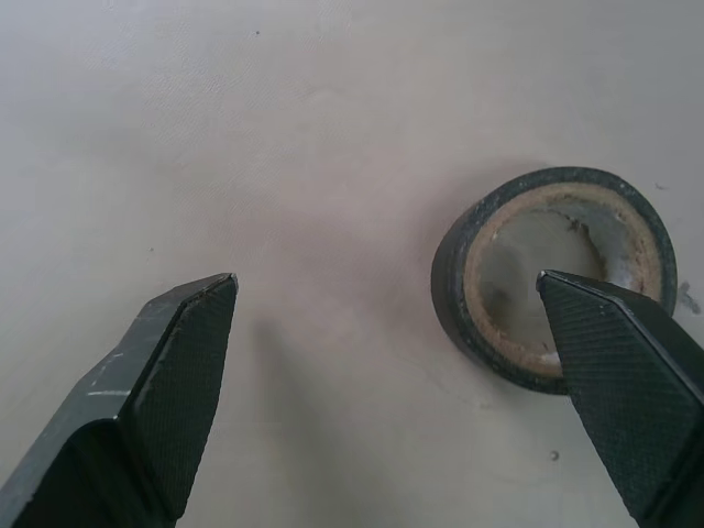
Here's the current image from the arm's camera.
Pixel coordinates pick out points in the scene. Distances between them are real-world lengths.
The spot at (351, 420) lies at a distance from the spot at (494, 413) of about 3.7 centimetres.
The spot at (572, 245) lies at a distance from the spot at (243, 248) of about 8.8 centimetres.
The distance of the spot at (539, 344) from the spot at (175, 91) is about 11.9 centimetres.
Looking through the camera, the spot at (572, 245) is about 11.6 centimetres away.
Measured from the camera, the spot at (175, 91) is 11.8 centimetres away.
From the viewpoint of this photo, the spot at (125, 65) is 11.9 centimetres away.
